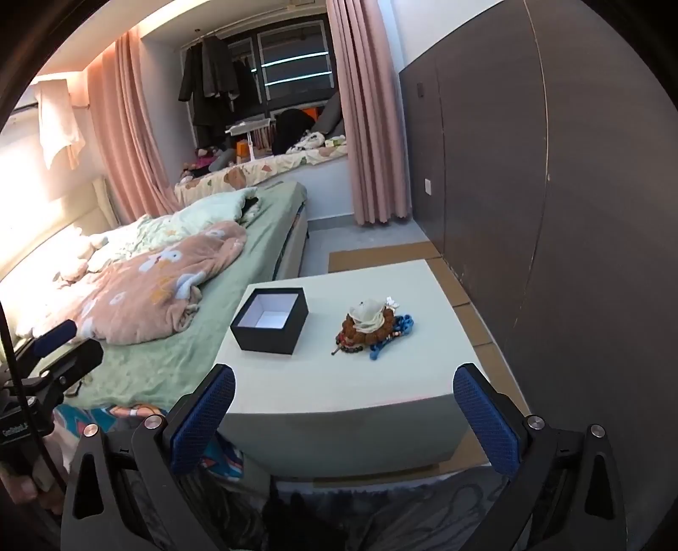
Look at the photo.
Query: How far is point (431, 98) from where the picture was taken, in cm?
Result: 104.4 cm.
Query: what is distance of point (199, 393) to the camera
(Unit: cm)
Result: 8.2 cm.
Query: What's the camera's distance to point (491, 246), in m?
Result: 0.867 m.
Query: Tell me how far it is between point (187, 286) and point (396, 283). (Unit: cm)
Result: 51.9 cm.
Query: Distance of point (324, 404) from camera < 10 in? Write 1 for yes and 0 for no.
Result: 0
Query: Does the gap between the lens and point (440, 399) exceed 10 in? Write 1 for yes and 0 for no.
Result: 1
